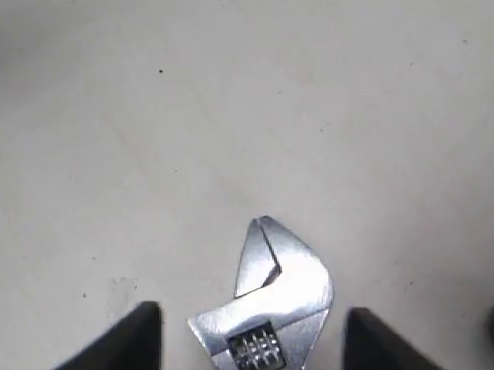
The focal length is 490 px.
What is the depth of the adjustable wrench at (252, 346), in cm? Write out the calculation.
True size ≈ 4.0 cm
Endpoints: (193, 332), (305, 360)
Apparent size = √((305 - 193)² + (360 - 332)²) = 115 px
Depth = focal length × true size / apparent size = 490 × 4.0 / 115 = 17.0 cm
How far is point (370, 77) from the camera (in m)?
0.20
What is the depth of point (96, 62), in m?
0.20
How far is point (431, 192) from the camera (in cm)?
18.4
